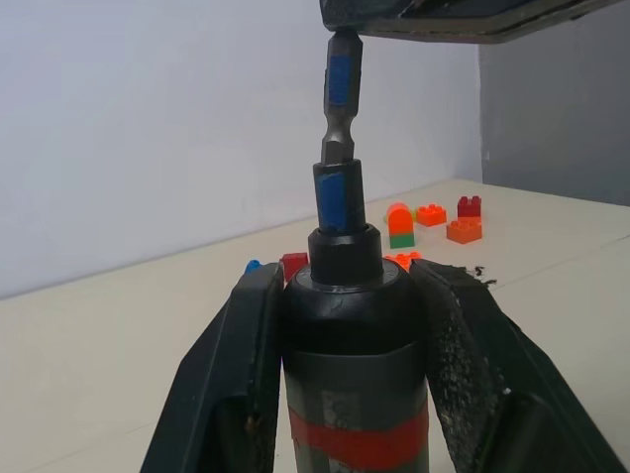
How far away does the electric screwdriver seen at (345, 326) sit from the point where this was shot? 78 millimetres.
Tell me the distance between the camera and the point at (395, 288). 83 millimetres.
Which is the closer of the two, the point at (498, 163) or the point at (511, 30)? The point at (511, 30).
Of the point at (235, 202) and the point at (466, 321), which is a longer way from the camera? The point at (235, 202).
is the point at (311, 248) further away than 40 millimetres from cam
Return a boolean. True
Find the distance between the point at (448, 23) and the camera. 78 millimetres.
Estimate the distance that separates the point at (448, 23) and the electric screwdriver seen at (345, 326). 65 millimetres.
